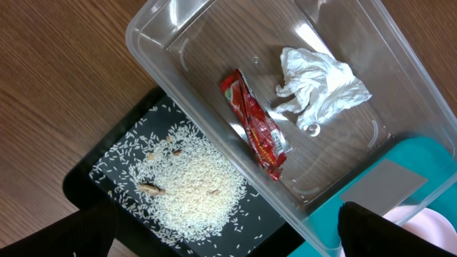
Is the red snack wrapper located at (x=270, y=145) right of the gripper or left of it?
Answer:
Right
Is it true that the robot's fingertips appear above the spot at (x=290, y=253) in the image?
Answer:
Yes
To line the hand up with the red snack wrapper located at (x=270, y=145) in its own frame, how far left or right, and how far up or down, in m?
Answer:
0.050 metres to the right, then 0.071 metres down
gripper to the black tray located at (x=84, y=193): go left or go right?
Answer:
Left
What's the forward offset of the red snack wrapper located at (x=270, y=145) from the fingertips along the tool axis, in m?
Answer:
0.176 metres
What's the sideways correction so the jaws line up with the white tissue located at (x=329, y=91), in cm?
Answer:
11.1 centimetres to the right
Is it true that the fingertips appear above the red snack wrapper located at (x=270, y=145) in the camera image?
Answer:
No
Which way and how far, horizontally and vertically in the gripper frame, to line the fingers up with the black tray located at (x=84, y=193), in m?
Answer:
0.186 metres to the left, then 0.132 metres down
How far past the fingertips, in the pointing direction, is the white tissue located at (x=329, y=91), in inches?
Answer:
7.1 inches
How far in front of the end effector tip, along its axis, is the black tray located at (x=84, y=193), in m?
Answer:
0.157 metres
